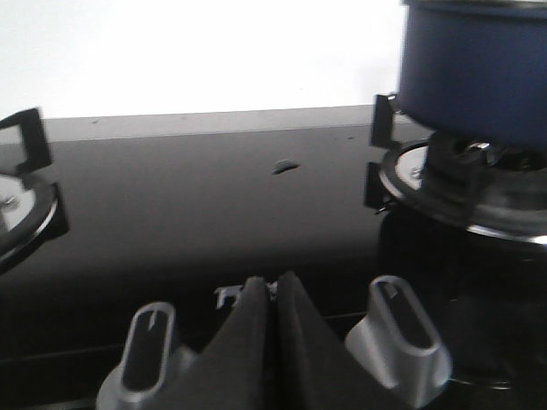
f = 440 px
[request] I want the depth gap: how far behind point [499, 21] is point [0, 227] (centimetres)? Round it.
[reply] 5
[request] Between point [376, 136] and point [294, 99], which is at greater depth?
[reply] point [294, 99]
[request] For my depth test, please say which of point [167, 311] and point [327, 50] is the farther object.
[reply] point [327, 50]
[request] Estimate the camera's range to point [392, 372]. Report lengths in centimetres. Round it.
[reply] 18
